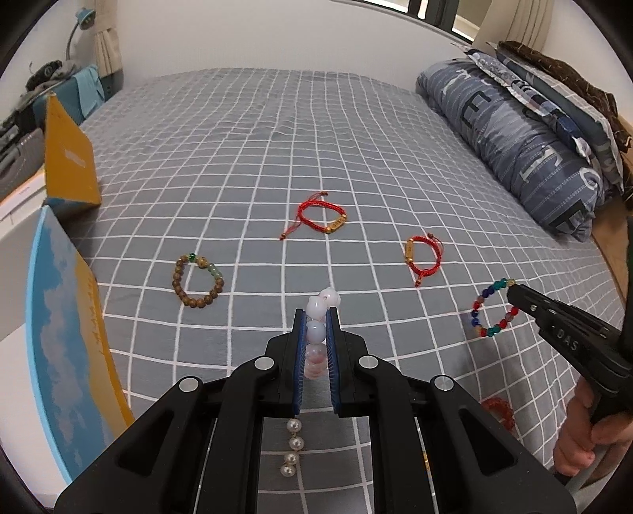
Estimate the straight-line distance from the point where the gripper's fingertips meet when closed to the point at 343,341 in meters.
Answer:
0.044

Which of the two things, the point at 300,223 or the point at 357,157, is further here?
the point at 357,157

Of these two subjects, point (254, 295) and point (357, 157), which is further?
point (357, 157)

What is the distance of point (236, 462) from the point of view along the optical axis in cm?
3.7

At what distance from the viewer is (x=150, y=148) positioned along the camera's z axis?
411 millimetres

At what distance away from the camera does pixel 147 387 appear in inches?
6.06

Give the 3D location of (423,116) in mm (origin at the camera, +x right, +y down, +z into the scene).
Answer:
(410, -547, 740)

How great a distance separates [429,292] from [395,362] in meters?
0.100

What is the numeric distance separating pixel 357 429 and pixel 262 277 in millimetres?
171

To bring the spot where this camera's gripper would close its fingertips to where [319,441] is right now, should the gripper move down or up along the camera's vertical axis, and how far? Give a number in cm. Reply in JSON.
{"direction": "down", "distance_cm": 11.0}

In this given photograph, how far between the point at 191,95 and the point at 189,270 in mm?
740

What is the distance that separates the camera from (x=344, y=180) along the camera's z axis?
39.4 cm

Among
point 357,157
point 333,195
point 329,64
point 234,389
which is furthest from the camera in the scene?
point 329,64

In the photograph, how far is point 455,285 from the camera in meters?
0.274

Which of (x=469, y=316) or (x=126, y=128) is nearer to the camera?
(x=469, y=316)

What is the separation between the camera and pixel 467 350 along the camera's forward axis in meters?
0.218

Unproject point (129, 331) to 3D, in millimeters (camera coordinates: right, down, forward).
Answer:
(-181, 69, 179)

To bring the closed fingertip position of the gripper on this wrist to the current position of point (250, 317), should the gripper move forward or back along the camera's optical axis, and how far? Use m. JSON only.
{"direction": "forward", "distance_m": 0.083}

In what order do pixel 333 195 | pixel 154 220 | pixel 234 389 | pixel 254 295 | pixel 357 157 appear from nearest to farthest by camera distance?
pixel 234 389
pixel 254 295
pixel 154 220
pixel 333 195
pixel 357 157

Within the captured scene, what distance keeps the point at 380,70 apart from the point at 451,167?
663 mm

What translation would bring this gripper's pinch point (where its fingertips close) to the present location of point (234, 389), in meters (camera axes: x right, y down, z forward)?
(-0.023, 0.002, -0.070)

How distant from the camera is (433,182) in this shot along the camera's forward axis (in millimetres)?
457

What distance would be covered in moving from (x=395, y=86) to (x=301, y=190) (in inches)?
36.79

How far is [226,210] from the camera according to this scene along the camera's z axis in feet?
0.997

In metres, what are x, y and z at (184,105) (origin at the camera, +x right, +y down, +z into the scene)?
(-0.415, -0.492, 0.575)

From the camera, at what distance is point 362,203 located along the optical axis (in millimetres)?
355

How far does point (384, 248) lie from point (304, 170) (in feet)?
0.659
